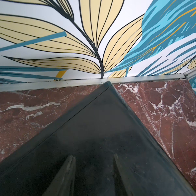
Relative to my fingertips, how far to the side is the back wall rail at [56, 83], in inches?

Probably 4.4 in left.

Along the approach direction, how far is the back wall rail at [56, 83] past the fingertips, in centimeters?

I'd say 25.0 cm.

